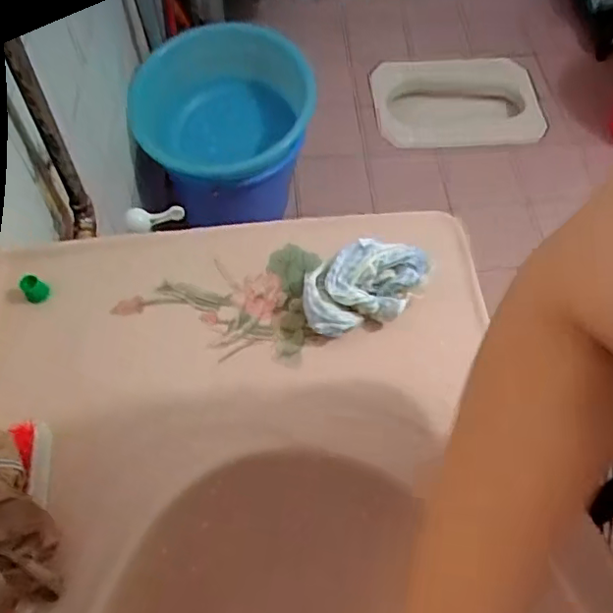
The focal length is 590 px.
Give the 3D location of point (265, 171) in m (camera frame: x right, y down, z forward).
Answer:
(-0.080, -0.264, 1.152)

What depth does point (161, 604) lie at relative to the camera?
16.83 inches

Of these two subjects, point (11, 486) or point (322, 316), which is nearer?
point (11, 486)

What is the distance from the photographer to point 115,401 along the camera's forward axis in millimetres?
439

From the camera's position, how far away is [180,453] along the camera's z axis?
427mm

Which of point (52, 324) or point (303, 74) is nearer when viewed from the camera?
point (52, 324)

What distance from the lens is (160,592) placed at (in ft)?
1.398

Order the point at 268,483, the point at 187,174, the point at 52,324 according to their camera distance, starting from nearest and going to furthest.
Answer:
the point at 268,483, the point at 52,324, the point at 187,174

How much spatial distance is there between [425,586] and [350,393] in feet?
0.457

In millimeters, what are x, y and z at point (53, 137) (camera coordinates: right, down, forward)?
(-267, -179, 620)

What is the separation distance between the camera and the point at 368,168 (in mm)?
1440

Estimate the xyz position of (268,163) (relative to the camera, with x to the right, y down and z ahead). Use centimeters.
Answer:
(-7.4, -27.9, 114.8)

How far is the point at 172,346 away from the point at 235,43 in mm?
852

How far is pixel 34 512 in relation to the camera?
1.209ft

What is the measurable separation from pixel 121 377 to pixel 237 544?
15.4cm

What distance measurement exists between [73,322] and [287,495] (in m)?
0.221

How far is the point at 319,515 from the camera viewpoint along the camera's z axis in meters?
0.439

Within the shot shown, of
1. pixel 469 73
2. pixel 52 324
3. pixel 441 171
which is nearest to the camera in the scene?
pixel 52 324

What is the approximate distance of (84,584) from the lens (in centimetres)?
39.0

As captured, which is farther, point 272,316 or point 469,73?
point 469,73

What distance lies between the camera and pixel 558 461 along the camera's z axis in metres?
0.307

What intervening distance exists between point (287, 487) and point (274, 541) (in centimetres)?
5.0

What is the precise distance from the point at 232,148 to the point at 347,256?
2.594 ft
